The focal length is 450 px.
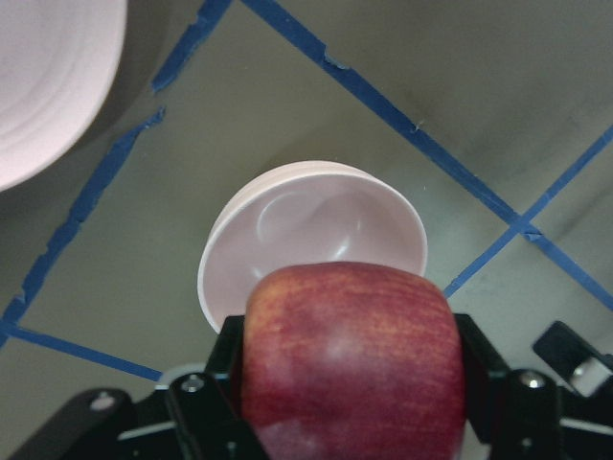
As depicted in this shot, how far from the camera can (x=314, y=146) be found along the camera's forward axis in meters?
0.251

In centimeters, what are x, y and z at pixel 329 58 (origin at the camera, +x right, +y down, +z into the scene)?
(0.8, -8.6, 22.8)

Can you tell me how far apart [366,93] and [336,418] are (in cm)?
17.4

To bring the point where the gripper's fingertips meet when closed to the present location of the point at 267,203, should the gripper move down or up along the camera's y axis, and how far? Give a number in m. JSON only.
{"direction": "up", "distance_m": 0.053}

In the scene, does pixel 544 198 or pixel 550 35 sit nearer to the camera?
pixel 550 35

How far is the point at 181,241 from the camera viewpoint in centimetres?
26.5

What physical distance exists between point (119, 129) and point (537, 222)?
10.89 inches

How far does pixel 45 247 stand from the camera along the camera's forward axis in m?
0.248

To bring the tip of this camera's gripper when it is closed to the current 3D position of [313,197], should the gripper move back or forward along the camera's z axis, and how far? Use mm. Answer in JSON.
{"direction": "forward", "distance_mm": 109}

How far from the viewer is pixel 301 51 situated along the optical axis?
8.78 inches

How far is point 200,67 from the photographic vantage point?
0.217m

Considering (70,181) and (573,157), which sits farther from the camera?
(573,157)

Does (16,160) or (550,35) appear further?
(550,35)

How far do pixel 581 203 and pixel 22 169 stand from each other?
341 mm

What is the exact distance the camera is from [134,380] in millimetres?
314

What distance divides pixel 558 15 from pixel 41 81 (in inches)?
10.31

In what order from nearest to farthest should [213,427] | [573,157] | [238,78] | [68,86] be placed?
[213,427] < [68,86] < [238,78] < [573,157]

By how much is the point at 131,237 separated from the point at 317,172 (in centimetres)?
11.8

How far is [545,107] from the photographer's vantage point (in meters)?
0.270

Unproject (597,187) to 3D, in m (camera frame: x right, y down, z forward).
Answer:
(0.198, -0.029, 0.312)

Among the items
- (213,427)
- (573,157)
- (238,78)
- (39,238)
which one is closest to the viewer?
(213,427)

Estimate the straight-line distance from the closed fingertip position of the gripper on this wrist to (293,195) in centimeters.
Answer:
12.2

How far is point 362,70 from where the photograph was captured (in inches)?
9.23

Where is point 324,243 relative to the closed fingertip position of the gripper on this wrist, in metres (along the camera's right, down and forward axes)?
(-0.005, -0.029, 0.127)

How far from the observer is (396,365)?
0.124m

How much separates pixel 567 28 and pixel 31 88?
0.275 m

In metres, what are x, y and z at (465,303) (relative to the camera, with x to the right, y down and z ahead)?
(0.116, 0.058, 0.345)
